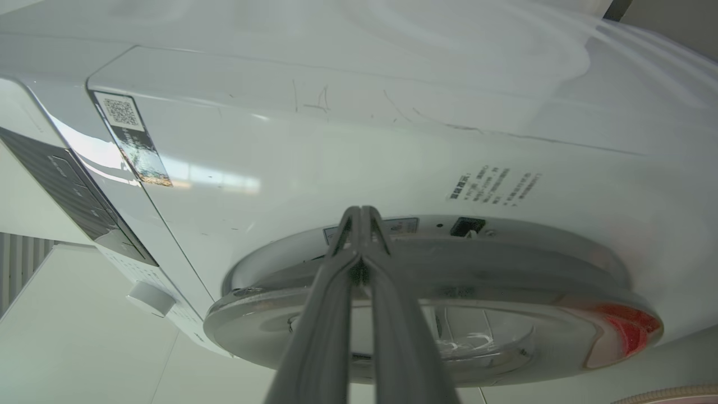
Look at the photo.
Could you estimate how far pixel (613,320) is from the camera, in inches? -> 7.7 in.
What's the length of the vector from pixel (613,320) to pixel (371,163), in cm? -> 21.7 cm.
